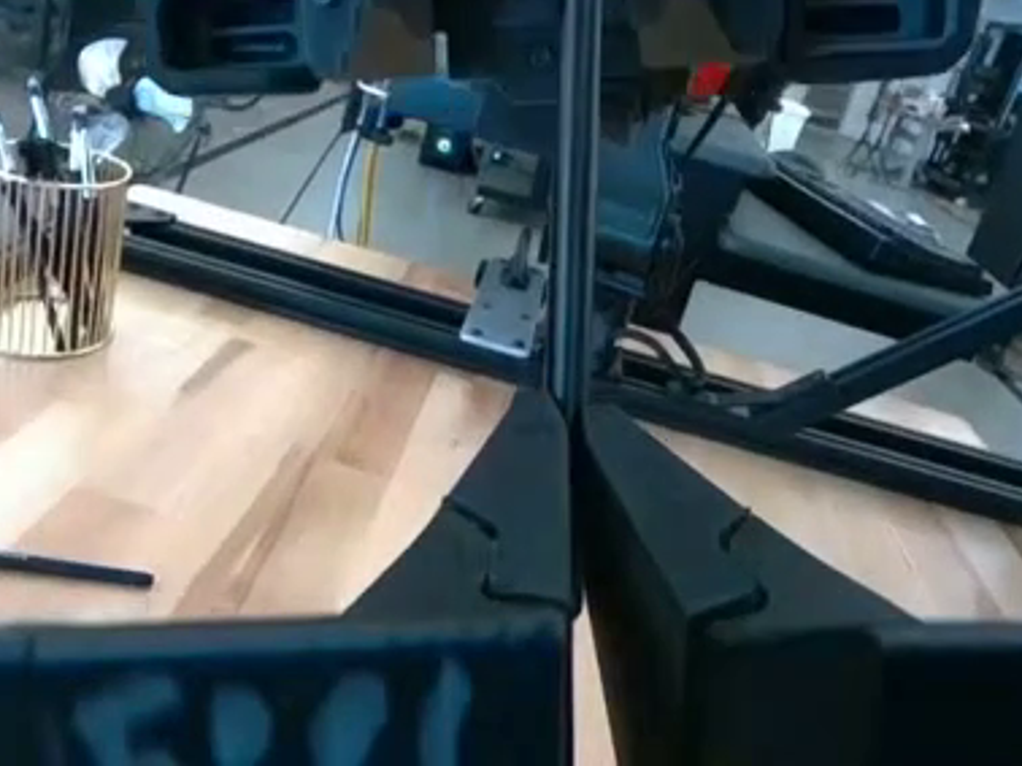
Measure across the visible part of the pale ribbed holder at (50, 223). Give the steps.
Actual size ≈ 9.7 cm
Edges: (41, 355), (53, 182)
Size in the image = √((53 - 41)² + (355 - 182)²) = 173 px
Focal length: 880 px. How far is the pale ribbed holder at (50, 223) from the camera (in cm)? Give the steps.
Distance = focal length × actual size / size in the image = 880 × 9.7 / 173 = 49.3 cm
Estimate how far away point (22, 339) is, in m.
0.479
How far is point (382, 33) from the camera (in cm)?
16.0
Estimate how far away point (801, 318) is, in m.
0.888
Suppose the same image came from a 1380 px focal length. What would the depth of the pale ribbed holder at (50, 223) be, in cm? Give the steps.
Distance = focal length × actual size / size in the image = 1380 × 9.7 / 173 = 77.4 cm
